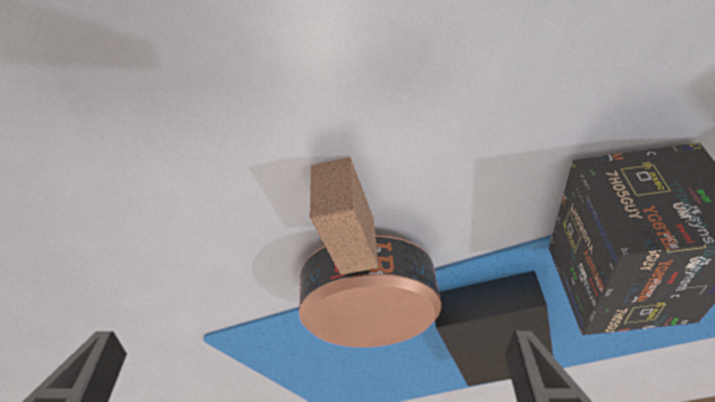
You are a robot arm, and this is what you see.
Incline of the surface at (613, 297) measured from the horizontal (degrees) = 0
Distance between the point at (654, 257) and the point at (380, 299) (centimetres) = 13.4
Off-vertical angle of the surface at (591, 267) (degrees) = 0
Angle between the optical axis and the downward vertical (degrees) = 49
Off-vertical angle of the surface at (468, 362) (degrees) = 90
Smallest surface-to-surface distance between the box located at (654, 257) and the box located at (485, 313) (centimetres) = 2.5
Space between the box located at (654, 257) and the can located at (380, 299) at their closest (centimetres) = 7.2
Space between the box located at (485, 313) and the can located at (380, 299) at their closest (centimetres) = 1.3
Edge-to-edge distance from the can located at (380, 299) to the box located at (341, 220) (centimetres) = 0.6
